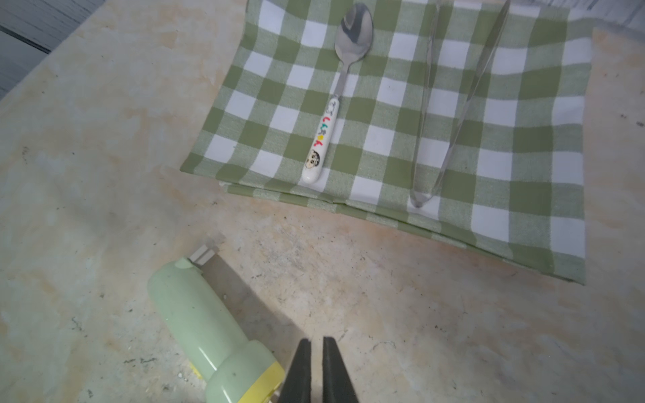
Question: Ranking the spoon seen at column 348, row 42 and the point at column 460, row 328 by distance from the camera, which comes out farther?
Answer: the spoon seen at column 348, row 42

Question: Work out how far the point at column 269, row 182 is from the camera's viewpoint. Roughly is fine.
Answer: 8 inches

Question: From the camera's point of view, how much farther is the point at column 166, row 166 than the point at column 148, row 354? Roughly is fine.
Answer: 2 inches

Question: Which one is closer up, the point at column 87, row 273 or the point at column 365, row 295?
Answer: the point at column 365, row 295

Question: What's the as-the-crow-flies distance from the point at column 460, row 328 to the point at column 87, row 273? Roughly is fine.
Answer: 13 inches

Question: Could you estimate how far the point at column 330, row 224 is from the camera? Roughly is fine.
Answer: 8 inches

Question: What's the distance between the spoon seen at column 348, row 42 and the point at column 148, row 354? Roughly is fine.
Answer: 12 inches

